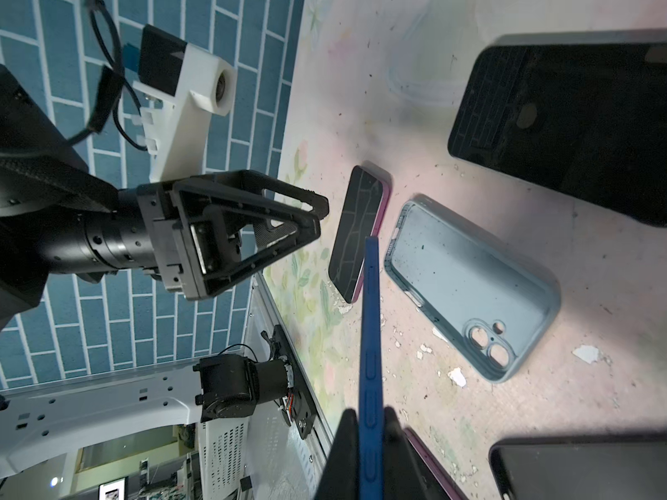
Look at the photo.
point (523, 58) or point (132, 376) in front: point (523, 58)
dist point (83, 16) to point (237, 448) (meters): 0.871
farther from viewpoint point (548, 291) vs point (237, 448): point (237, 448)
